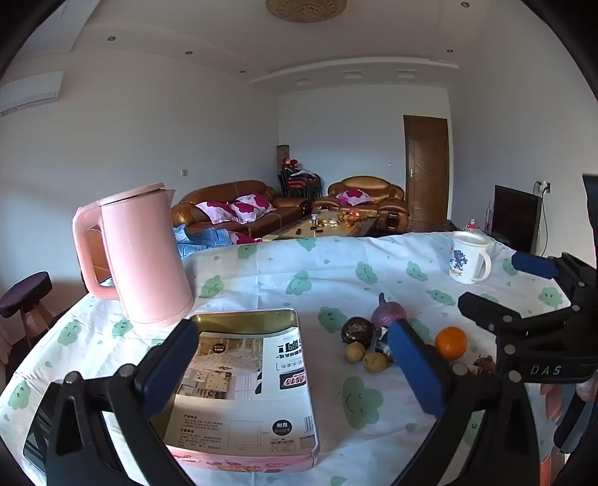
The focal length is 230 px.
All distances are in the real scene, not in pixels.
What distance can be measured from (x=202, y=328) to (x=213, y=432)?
0.163 m

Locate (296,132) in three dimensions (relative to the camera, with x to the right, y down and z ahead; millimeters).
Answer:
(74, -2564, 4271)

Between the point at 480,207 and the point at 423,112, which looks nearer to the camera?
the point at 480,207

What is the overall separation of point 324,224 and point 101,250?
183.4 centimetres

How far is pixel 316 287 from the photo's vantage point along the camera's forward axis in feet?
1.421

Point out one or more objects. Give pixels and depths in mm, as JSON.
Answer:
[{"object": "pink tin box", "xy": [238, 377], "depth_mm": 239}]

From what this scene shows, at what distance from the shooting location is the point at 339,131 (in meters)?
3.913

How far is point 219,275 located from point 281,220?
2564mm

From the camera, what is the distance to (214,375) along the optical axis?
240 mm

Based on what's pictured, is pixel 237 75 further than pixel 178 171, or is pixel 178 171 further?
pixel 237 75

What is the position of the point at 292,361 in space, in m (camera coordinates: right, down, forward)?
(0.000, 0.129, 0.259)

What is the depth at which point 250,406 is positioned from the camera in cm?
20.0

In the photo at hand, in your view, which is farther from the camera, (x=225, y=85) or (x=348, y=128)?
(x=348, y=128)

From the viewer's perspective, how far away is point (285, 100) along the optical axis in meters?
4.097

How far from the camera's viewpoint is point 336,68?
2819 mm

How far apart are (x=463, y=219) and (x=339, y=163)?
2.537 meters

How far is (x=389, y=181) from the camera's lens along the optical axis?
3.868 meters

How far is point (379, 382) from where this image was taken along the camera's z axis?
218mm
